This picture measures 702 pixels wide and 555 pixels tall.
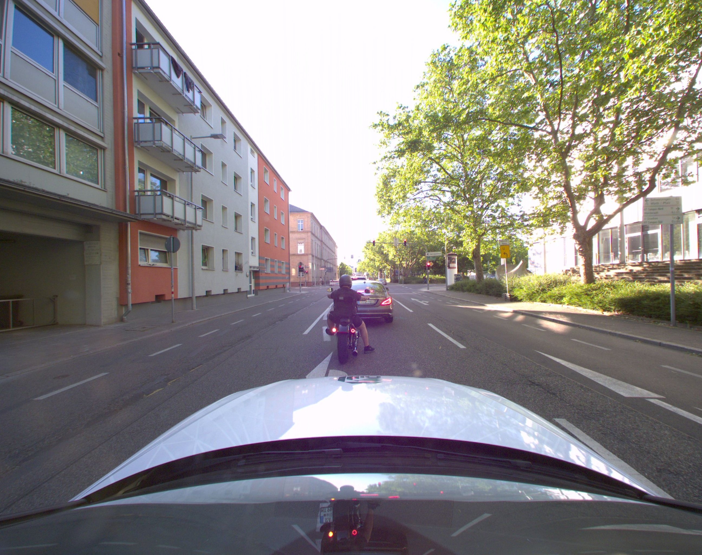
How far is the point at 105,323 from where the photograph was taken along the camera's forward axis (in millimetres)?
8966

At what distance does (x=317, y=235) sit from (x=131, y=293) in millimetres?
48213

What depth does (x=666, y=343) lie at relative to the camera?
19.0 feet

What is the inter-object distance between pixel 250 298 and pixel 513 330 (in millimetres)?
18434

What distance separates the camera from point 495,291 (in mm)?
16986

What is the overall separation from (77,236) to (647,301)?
723 inches

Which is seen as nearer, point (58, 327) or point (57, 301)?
point (58, 327)

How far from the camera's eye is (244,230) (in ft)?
63.8

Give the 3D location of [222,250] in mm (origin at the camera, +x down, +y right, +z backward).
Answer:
(-1579, -8433, -16611)

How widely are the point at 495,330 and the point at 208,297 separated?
1460 cm

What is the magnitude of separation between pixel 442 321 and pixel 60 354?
10010 mm

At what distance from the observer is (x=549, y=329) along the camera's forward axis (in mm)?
7662

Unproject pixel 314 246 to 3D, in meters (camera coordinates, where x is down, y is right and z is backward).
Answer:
(-5.72, -8.26, -51.78)

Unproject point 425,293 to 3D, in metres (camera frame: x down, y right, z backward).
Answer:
(1.62, 6.38, -24.15)

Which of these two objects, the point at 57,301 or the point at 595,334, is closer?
the point at 595,334

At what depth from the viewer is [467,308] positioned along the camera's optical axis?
505 inches

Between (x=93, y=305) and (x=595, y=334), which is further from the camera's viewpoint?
(x=93, y=305)

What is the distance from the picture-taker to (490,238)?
2367 cm

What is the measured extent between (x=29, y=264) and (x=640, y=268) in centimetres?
2907

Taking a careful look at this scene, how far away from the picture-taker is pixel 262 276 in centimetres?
2306

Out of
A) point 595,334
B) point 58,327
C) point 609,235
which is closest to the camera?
point 595,334

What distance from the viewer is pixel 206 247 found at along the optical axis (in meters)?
15.3

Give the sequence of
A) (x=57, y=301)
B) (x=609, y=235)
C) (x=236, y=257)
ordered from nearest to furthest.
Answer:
(x=57, y=301), (x=236, y=257), (x=609, y=235)
